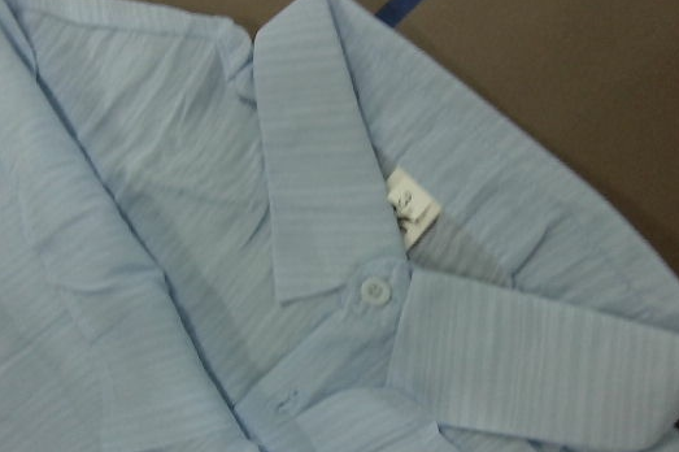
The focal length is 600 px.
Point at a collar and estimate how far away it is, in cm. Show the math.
Position in the image: (331, 216)
Opposite edges: (272, 19), (343, 284)
Apparent span = √((343 − 272)² + (284 − 19)²) = 274 px
Actual span ≈ 11.6 cm
Distance = focal length × actual span / apparent span = 600 × 11.6 / 274 = 25.4 cm
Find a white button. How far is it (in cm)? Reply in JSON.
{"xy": [375, 290], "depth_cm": 24.8}
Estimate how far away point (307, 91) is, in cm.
25.1
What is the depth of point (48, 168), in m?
0.30
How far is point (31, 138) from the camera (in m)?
0.31
